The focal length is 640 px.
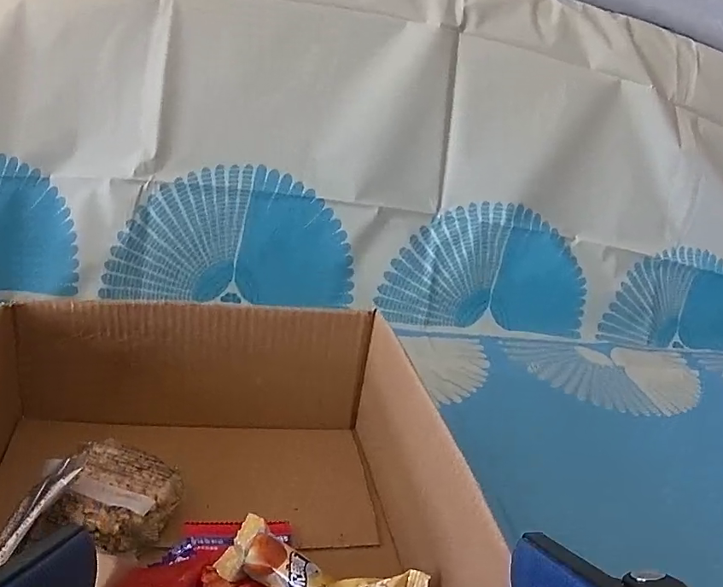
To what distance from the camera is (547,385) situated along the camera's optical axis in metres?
0.674

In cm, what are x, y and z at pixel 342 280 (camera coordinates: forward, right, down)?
(72.2, -2.1, -1.5)

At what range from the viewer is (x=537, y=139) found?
2.433ft

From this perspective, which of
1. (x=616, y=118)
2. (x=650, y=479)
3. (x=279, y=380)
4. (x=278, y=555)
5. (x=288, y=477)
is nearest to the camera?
(x=278, y=555)

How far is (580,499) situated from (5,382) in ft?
1.526

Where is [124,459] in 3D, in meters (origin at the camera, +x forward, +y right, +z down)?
(0.382, -0.152, 0.105)

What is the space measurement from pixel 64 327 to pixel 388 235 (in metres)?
0.394

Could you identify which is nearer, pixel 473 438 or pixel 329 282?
pixel 473 438

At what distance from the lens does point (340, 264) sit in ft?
2.355

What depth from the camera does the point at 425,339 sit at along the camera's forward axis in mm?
733

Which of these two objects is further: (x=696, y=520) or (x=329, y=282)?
(x=329, y=282)

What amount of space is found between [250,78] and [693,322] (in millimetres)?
670

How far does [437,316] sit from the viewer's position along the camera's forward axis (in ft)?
2.469

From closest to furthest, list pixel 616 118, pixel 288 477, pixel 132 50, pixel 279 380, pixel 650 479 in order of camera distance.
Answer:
pixel 288 477
pixel 279 380
pixel 650 479
pixel 132 50
pixel 616 118

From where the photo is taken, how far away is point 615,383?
0.702 metres

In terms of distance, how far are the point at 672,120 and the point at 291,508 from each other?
70.7cm

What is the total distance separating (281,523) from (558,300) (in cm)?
51.9

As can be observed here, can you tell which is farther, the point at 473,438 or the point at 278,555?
the point at 473,438

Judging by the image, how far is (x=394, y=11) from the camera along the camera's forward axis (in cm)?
68.7

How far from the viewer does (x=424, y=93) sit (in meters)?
0.707

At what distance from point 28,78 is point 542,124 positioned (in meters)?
0.591

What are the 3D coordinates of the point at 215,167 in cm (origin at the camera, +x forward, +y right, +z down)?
(66.7, -15.3, -13.8)

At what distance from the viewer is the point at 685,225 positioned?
2.625ft
